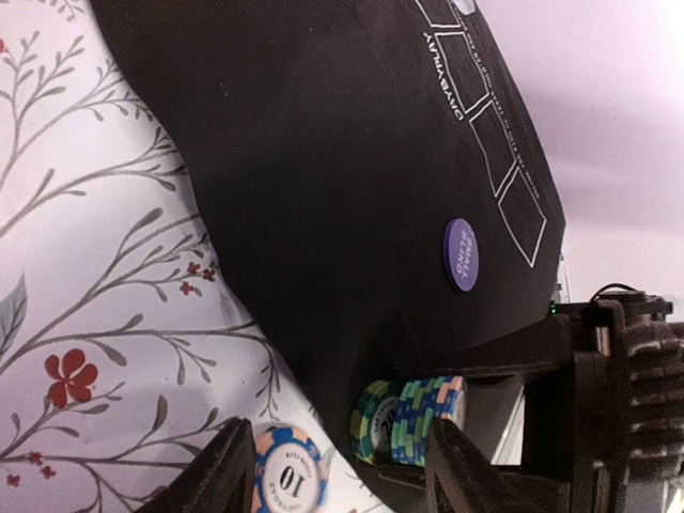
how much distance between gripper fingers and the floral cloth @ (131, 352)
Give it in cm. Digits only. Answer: 6.2
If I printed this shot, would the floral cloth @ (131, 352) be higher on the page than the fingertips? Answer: yes
